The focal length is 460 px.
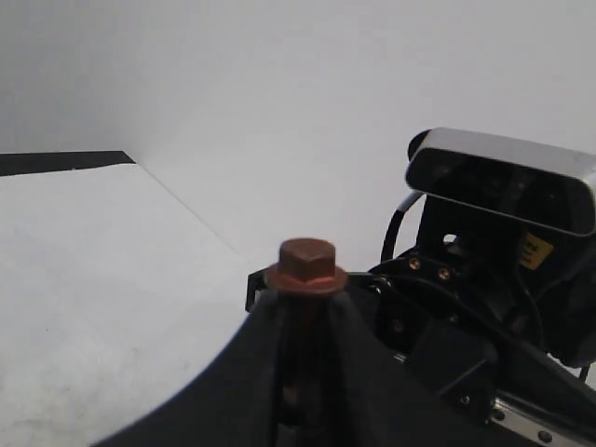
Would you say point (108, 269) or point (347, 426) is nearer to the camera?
point (347, 426)

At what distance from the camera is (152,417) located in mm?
64

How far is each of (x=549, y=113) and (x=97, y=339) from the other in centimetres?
61.6

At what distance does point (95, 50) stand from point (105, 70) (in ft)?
0.126

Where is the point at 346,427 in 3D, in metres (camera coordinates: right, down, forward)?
(0.008, 0.037, 0.077)

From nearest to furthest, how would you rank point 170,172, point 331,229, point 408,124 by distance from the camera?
point 408,124 → point 331,229 → point 170,172

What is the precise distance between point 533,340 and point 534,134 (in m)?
0.488

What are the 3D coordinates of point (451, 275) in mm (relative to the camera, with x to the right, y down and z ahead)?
(57, 27, 174)

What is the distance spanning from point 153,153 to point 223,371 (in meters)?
0.814

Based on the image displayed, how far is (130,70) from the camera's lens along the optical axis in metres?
0.821

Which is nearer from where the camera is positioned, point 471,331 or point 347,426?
point 347,426

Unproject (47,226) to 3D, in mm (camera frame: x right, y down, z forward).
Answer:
(-311, 29, 573)

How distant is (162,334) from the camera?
0.549 metres

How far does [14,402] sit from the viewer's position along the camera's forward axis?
0.380 m

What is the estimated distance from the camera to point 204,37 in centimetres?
76.2

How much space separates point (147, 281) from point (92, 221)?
4.69 inches

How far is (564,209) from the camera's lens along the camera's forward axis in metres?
0.162

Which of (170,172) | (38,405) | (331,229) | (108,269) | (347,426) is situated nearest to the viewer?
(347,426)

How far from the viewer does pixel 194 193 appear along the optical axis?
2.727 ft

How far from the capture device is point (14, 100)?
916 millimetres

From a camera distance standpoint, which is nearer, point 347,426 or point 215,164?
point 347,426

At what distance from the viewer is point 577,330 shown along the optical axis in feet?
0.786

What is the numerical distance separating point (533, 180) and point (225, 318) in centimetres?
54.8
